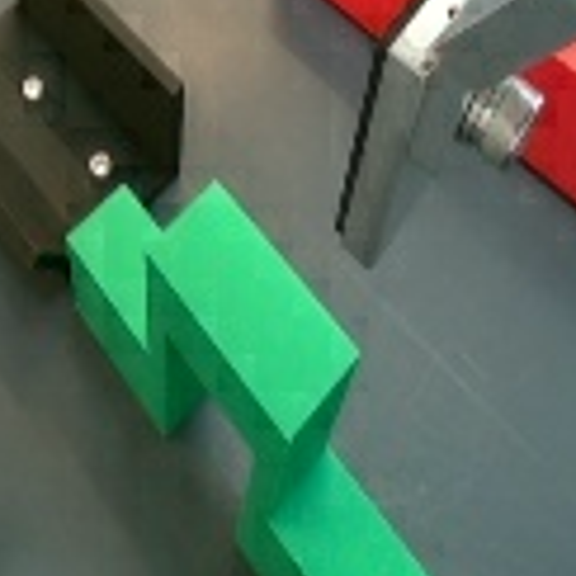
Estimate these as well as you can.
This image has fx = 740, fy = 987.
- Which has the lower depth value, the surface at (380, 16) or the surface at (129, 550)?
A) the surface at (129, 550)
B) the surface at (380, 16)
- A
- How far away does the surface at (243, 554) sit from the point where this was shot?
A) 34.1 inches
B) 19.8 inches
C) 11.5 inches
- C
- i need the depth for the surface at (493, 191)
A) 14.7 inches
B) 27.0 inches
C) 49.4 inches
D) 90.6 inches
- A
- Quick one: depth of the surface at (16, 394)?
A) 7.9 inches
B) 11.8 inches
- B
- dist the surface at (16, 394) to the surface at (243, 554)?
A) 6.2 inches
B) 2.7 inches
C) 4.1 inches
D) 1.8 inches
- C
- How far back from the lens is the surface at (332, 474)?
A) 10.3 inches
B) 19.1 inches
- A
